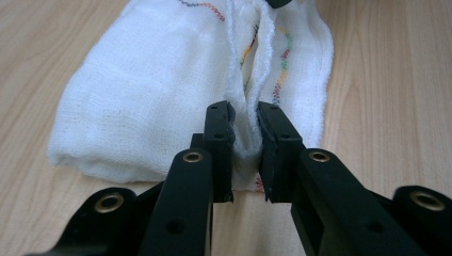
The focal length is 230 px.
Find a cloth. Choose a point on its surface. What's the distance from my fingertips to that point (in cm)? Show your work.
Where the fingertips would meet: at (246, 132), depth ≈ 11.2 cm
Cloth: at (187, 54), depth ≈ 12.2 cm
Forward = object depth - fingertip depth = 12.2 - 11.2 = 1.0 cm
Right of the fingertips ≈ -3.0 cm
Down from the fingertips ≈ -4.1 cm
Distance = √(forward² + right² + down²) = √(1.0² + (-3.0)² + (-4.1)²) = 5.2 cm
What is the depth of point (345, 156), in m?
0.136
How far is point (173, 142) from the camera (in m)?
0.100
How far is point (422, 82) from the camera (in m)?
0.157
